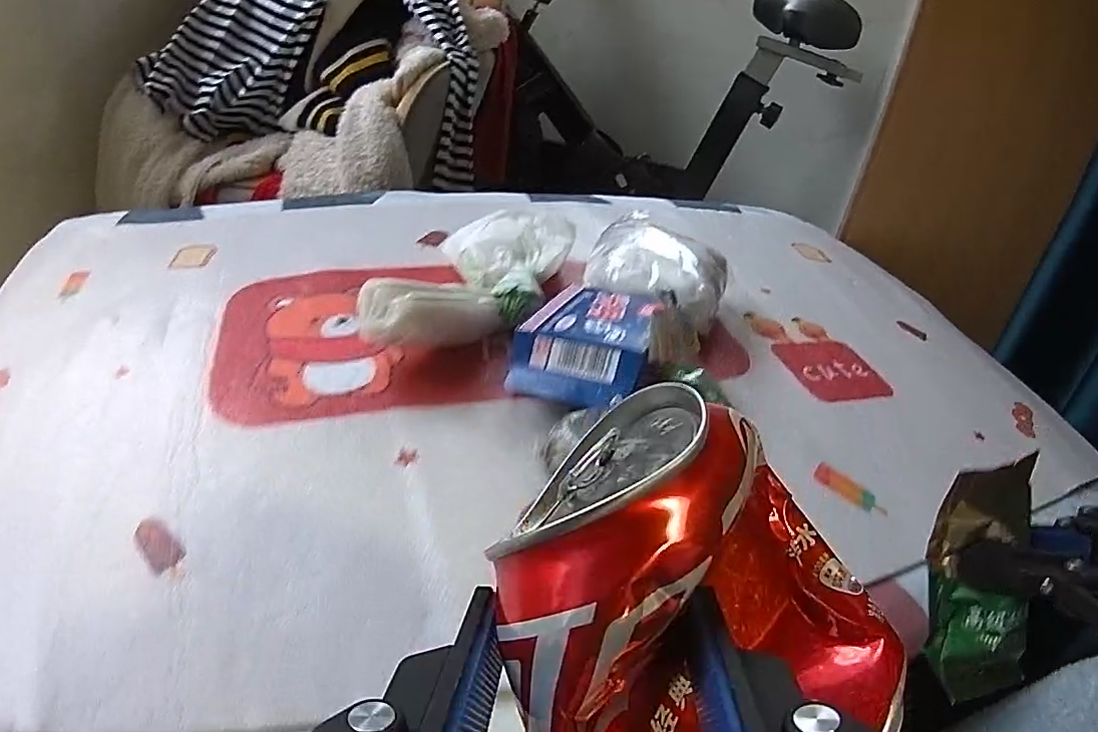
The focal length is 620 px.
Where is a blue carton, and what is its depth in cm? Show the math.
Pixel: (581, 349)
Opposite edges: (512, 336), (648, 357)
Size in pixels = √((648 - 512)² + (357 - 336)²) = 138 px
Real size ≈ 8.1 cm
Distance from the camera = focal length · real size / size in pixels = 620 · 8.1 / 138 = 36.4 cm
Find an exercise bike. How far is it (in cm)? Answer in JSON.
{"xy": [814, 23], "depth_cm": 83.4}
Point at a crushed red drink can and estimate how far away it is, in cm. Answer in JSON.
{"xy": [670, 502], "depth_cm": 10.1}
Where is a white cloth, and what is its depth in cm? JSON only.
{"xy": [123, 538], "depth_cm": 23.9}
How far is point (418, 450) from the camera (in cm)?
32.6
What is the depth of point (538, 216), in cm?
48.9
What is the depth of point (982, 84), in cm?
58.1
